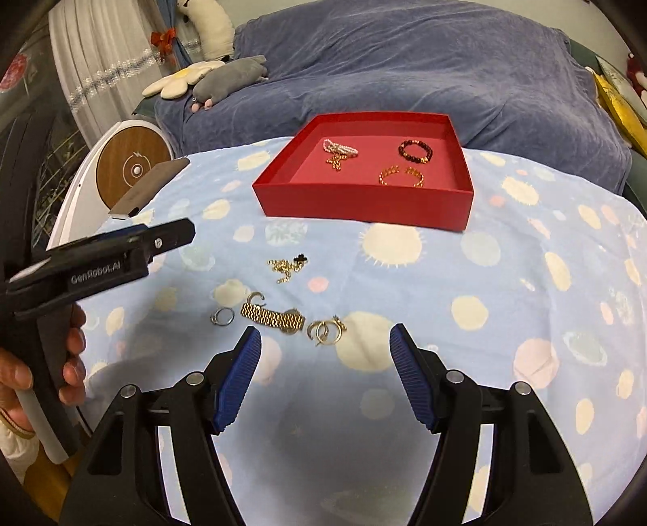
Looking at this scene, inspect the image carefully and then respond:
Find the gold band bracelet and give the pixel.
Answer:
[272,318]

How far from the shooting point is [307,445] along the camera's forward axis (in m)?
0.140

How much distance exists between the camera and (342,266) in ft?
0.771

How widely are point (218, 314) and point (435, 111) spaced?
812mm

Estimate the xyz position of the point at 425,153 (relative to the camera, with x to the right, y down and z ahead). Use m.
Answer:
(0.159, -0.171, 0.341)

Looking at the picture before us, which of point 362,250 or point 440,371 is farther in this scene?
point 362,250

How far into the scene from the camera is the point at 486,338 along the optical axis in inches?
6.44

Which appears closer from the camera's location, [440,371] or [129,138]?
[440,371]

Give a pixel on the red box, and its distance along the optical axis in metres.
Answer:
(364,202), 0.246 metres

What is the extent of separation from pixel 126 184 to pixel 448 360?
128.8 centimetres

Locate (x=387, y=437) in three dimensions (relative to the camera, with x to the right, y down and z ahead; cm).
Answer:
(4.3, 11.9, 13.5)

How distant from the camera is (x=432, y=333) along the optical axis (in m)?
0.178

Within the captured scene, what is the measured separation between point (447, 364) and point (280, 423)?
13.1 cm

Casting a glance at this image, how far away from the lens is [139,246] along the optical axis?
0.302 feet

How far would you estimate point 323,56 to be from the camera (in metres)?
0.926

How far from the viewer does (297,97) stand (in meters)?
0.782

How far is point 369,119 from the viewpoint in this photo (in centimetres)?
38.3

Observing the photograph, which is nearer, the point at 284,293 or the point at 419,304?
the point at 419,304

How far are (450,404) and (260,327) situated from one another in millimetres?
175
